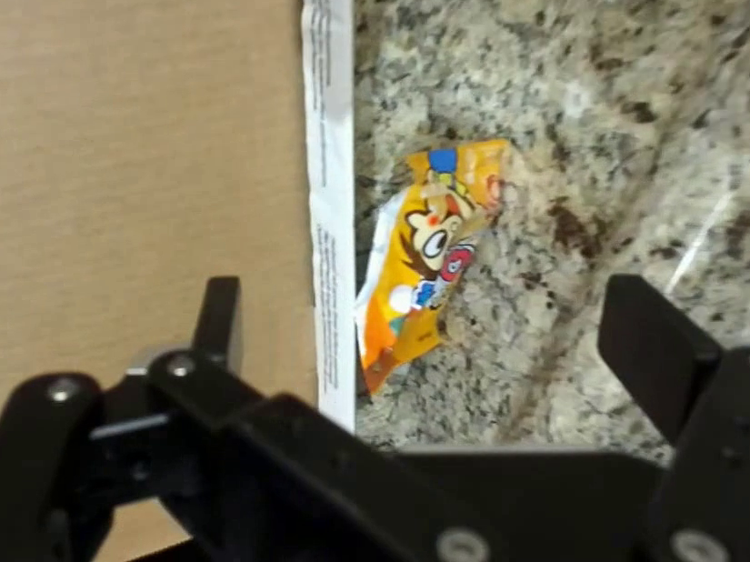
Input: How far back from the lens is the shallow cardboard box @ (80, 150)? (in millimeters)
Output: 246 mm
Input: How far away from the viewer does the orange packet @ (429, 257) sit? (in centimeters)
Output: 29.3 cm
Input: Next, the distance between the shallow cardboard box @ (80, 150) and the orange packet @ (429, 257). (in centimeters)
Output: 15.1 cm
